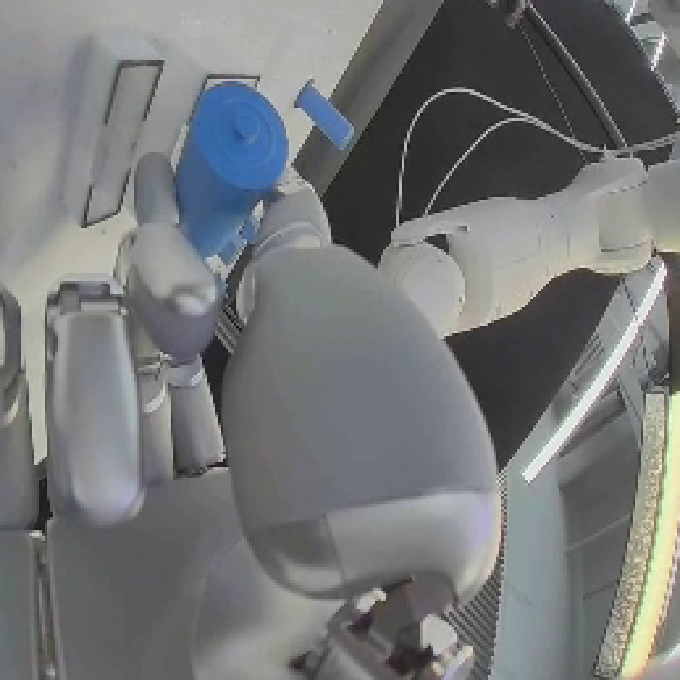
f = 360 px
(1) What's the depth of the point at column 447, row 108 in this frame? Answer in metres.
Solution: 0.634 m
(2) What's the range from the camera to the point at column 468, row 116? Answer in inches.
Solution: 25.3 in
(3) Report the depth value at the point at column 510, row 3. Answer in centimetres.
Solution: 52.9 cm
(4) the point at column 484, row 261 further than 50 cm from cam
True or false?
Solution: false
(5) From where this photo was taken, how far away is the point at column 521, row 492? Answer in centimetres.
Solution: 231.7 cm
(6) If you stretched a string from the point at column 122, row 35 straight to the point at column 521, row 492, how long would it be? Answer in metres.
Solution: 2.762 m
